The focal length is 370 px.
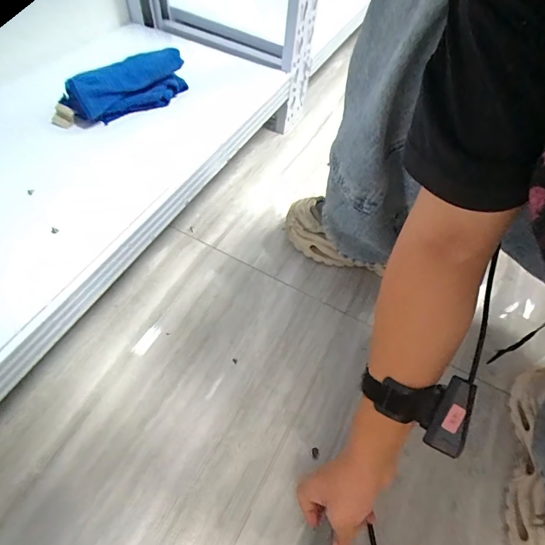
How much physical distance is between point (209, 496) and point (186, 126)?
66.6 centimetres

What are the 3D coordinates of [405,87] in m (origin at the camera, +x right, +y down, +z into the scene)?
(0.118, -0.164, 0.329)

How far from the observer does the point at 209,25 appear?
0.834 m

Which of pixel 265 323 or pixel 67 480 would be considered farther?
pixel 265 323

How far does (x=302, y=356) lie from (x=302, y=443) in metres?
0.122

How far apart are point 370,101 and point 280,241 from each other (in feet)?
1.143

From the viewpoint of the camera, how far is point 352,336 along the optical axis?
580mm

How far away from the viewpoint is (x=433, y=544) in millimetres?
437

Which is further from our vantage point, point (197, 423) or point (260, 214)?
point (260, 214)

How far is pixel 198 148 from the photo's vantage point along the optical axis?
0.873 m

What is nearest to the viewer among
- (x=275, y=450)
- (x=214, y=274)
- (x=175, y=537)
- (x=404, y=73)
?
(x=404, y=73)

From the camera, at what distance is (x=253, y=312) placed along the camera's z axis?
0.588 m

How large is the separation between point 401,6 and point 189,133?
1.909 feet

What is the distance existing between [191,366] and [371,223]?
31.8 centimetres

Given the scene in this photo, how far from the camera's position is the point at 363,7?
0.978m

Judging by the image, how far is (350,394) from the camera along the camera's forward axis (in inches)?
20.90

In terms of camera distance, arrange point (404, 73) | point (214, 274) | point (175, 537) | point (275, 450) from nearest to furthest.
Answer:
point (404, 73) < point (175, 537) < point (275, 450) < point (214, 274)

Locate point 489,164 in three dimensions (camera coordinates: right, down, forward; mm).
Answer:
(154, -77, 264)

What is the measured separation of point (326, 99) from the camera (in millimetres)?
970

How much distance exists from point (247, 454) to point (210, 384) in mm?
104

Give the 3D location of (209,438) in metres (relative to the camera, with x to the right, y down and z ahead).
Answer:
(-0.082, 0.216, 0.483)

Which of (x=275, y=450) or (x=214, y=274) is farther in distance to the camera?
(x=214, y=274)

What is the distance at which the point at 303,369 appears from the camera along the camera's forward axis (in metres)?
0.549
